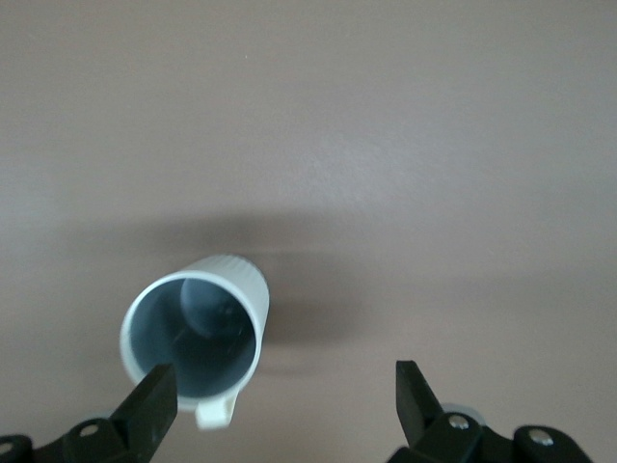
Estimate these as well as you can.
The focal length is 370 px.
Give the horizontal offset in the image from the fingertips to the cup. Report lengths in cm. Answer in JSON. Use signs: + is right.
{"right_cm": -8.3}

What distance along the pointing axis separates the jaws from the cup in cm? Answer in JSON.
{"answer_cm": 14.8}

